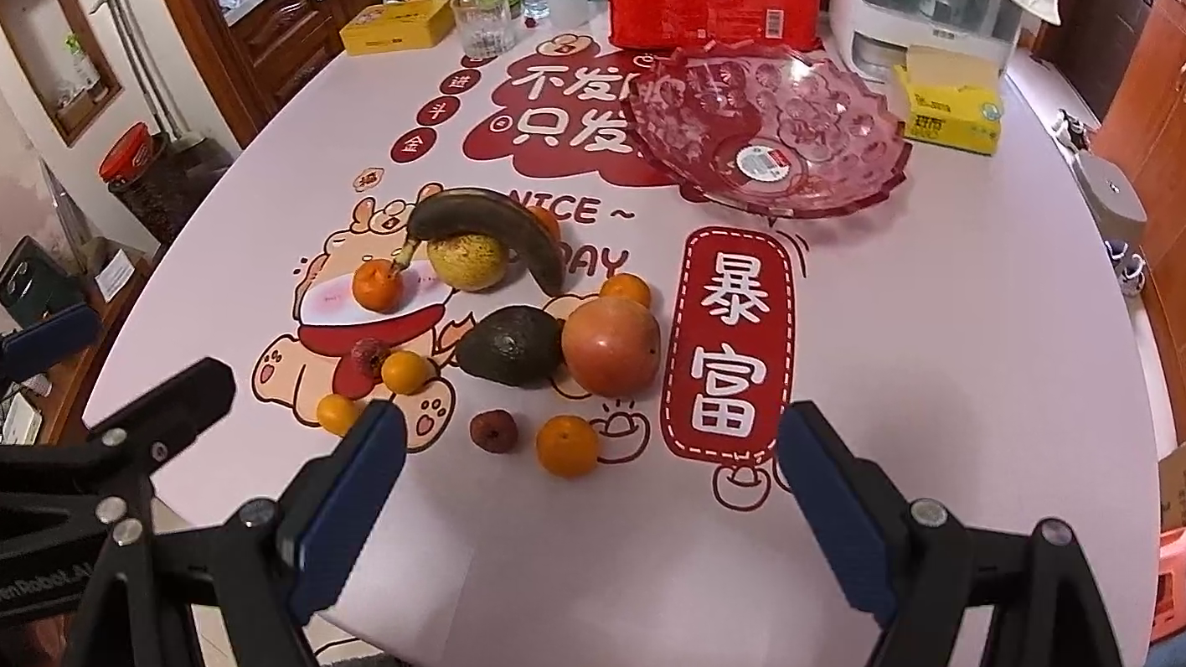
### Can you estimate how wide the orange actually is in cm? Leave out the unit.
3.9

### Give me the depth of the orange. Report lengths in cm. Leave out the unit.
29.9

